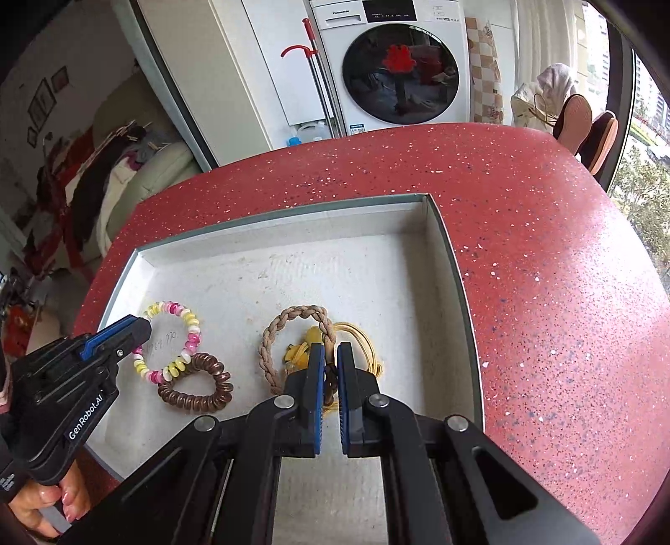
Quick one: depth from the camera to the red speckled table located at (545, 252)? approximately 14.7 centimetres
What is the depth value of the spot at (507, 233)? approximately 16.5 centimetres
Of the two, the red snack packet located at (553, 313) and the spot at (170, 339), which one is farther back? red snack packet not found
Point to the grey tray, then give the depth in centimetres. (452, 260), 12.5 centimetres
